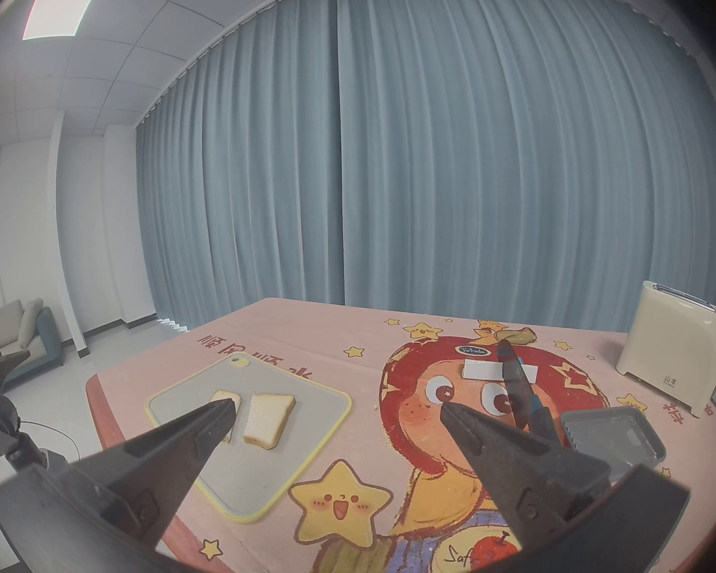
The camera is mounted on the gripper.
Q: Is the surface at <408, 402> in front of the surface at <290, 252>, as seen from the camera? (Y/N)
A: Y
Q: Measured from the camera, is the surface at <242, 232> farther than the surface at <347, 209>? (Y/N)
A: Y
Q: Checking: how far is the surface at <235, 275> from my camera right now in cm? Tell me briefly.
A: Somewhere near 152 centimeters.
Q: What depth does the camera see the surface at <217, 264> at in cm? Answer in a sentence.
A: It's 157 centimeters away.
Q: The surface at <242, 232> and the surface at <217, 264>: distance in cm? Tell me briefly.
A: About 42 centimeters apart.
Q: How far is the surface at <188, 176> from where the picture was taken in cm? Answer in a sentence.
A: The camera is 148 centimeters from the surface at <188, 176>.
